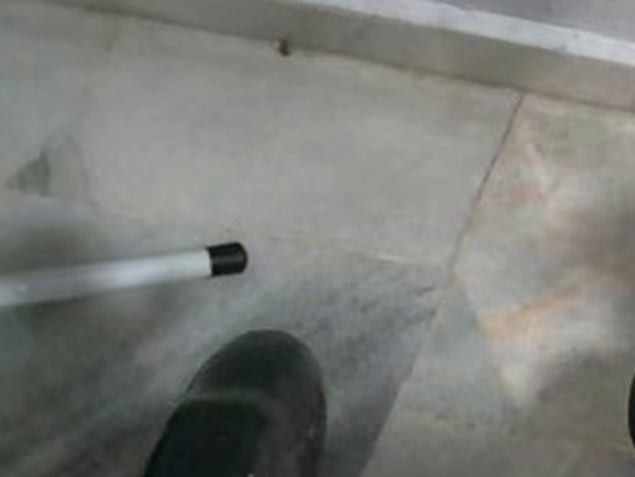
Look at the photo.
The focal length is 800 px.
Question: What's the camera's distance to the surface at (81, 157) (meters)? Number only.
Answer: 0.747

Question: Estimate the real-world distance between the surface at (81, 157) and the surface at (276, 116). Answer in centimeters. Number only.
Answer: 18.0

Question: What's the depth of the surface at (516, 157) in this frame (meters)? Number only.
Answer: 0.684

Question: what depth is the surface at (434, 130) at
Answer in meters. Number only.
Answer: 0.698

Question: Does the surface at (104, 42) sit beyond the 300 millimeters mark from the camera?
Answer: yep

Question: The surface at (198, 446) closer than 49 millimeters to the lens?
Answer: nope

